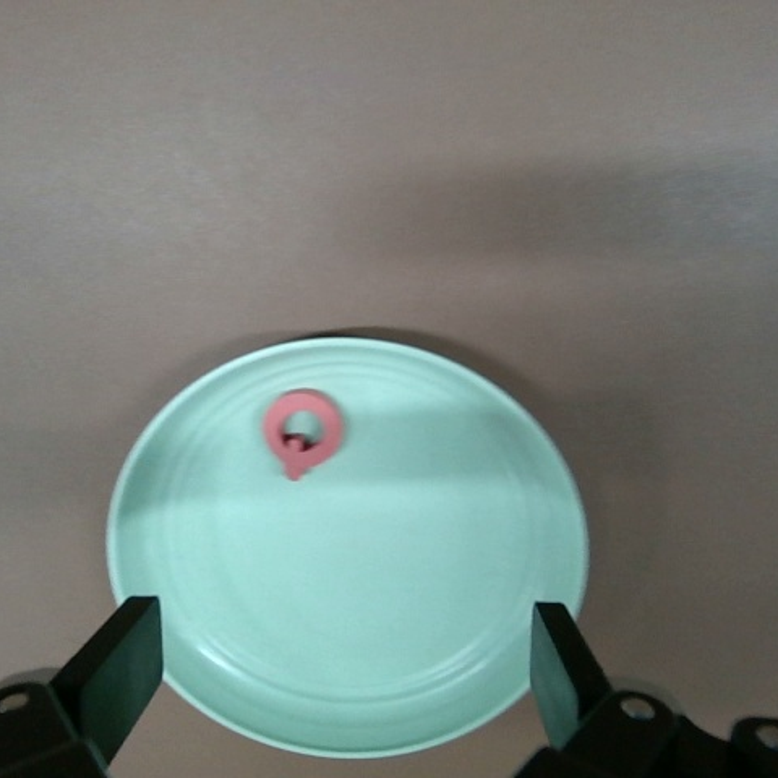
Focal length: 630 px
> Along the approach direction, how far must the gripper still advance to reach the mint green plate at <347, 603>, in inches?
4.8
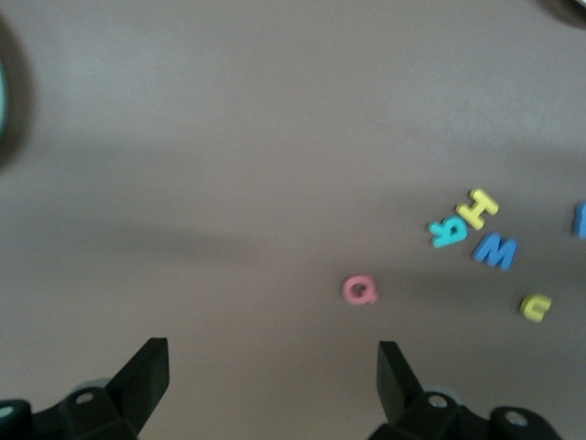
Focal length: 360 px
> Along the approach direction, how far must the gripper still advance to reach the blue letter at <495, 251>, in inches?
8.1
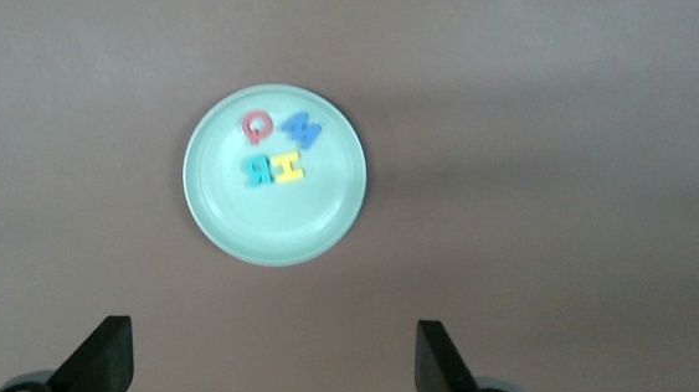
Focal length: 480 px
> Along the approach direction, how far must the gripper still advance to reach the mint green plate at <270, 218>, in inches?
15.3
